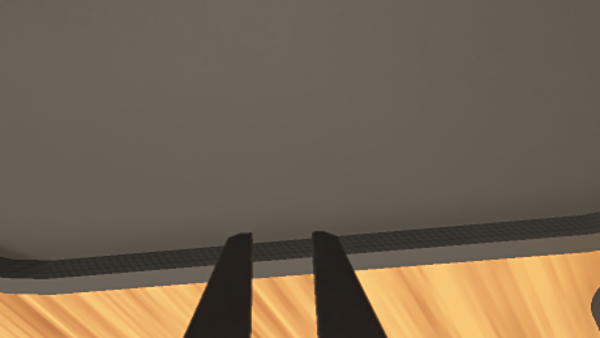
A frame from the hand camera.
Which is closer to where the photo was taken from, the spot at pixel (468, 328) or the spot at pixel (76, 4)?
Answer: spot at pixel (76, 4)
Which has more distance from the camera: the spot at pixel (288, 108) or the spot at pixel (103, 253)?
Answer: spot at pixel (103, 253)
i need the depth for the spot at pixel (519, 184)
Report lengths in millimetres. Digits only.
Answer: 198
what depth is the spot at pixel (312, 116) at
Report lengths in millimetres. Digits only.
Answer: 182
How much distance separates the camera from the spot at pixel (88, 17), in millimetres? Digits only.
Answer: 162
